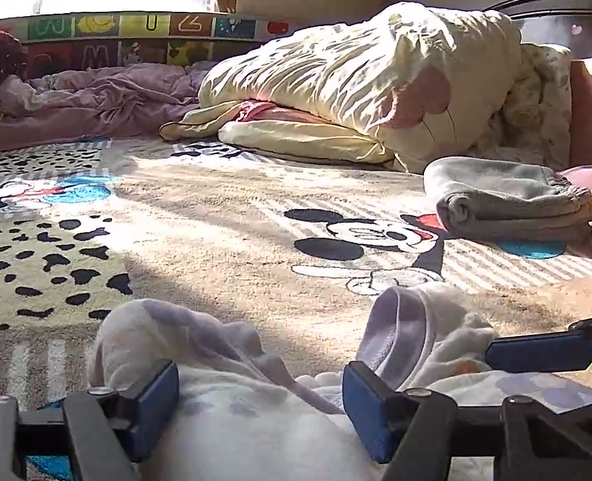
Operator: The point at (419, 205) is further than the point at (279, 243) by how much?
a) 7.3 inches b) 2.9 inches c) 4.6 inches d) 11.6 inches
Robot: a
Operator: The point at (209, 13) is further than the point at (35, 140) by how much?
a) 31.4 inches b) 20.4 inches c) 13.3 inches
Robot: b
Operator: The point at (448, 122) is further than the plush cartoon blanket seen at (229, 232) by how much?
a) 7.7 inches b) 15.3 inches
Robot: b
Operator: The point at (292, 86) is further than the point at (81, 450) by how much?
a) 37.1 inches b) 54.5 inches c) 17.2 inches d) 25.2 inches
Robot: a
Operator: Give the 3D distance separating the point at (448, 122) and the point at (279, 243).
a) 11.1 inches b) 45.8 inches c) 22.6 inches d) 93.0 inches
Robot: c
